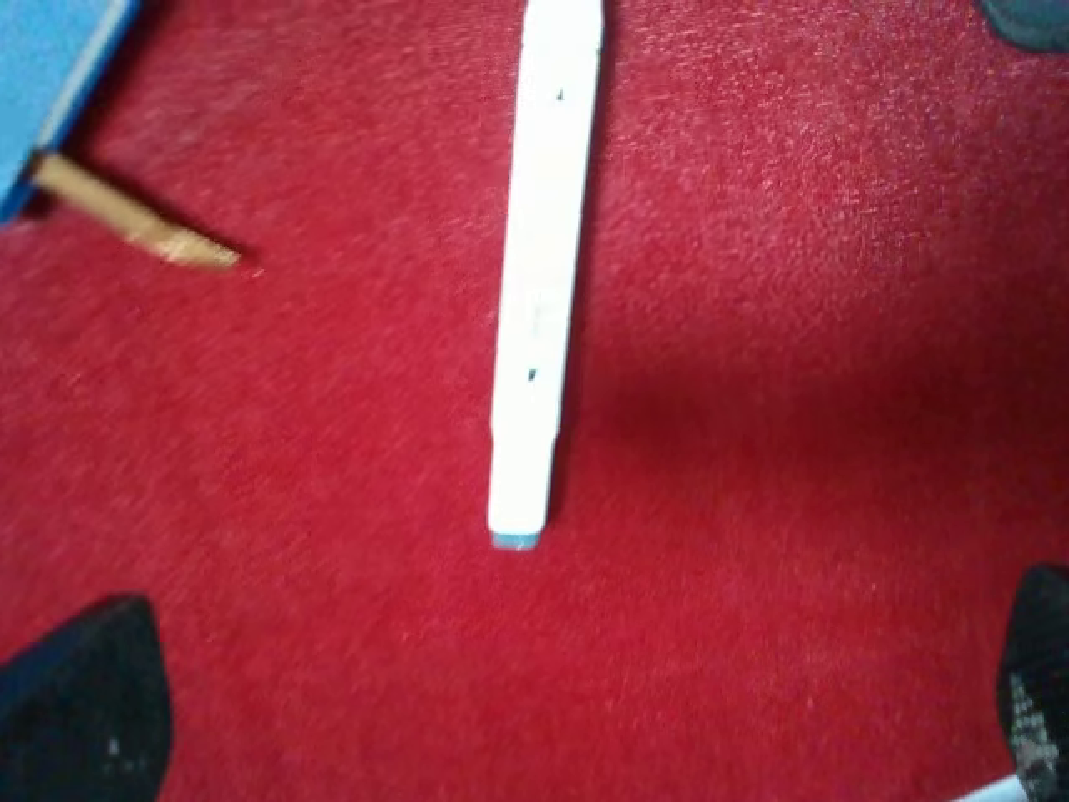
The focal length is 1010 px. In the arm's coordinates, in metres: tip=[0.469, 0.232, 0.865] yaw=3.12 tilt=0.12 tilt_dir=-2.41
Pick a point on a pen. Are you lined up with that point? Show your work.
Pen: at (538, 269)
Where the gripper would land: (511, 373)
Error right in the image ≈ 0.006 m
Error up in the image ≈ 0.025 m
Image right, in the arm's axes = (cos(yaw), sin(yaw)) = (cos(3.12), sin(3.12)) = (-1.000, 0.022)
Image up, in the arm's axes = (-sin(yaw), cos(yaw)) = (-0.022, -1.000)
Move = error right × image right + error up × image up = 0.006 × (-1.000, 0.022) + 0.025 × (-0.022, -1.000) = (-0.007, -0.025) m
New position = tip + move = (0.469, 0.232) + (-0.007, -0.025) = (0.462, 0.207) m
Length of the move = √((-0.007)² + (-0.025)²) = 0.026 m
Lined up (within 0.02 m)? 0.026 ≥ 0.02, so no
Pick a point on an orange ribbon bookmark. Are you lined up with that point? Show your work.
Orange ribbon bookmark: at (142, 226)
Where the gripper would land: (511, 373)
Error right in the image ≈ -0.080 m
Error up in the image ≈ 0.036 m
Image right, in the arm's axes = (cos(yaw), sin(yaw)) = (cos(3.12), sin(3.12)) = (-1.000, 0.022)
Image up, in the arm's axes = (-sin(yaw), cos(yaw)) = (-0.022, -1.000)
Move = error right × image right + error up × image up = -0.080 × (-1.000, 0.022) + 0.036 × (-0.022, -1.000) = (0.079, -0.038) m
New position = tip + move = (0.469, 0.232) + (0.079, -0.038) = (0.548, 0.194) m
Length of the move = √(0.079² + (-0.038)²) = 0.088 m
Lined up (within 0.02 m)? 0.088 ≥ 0.02, so no
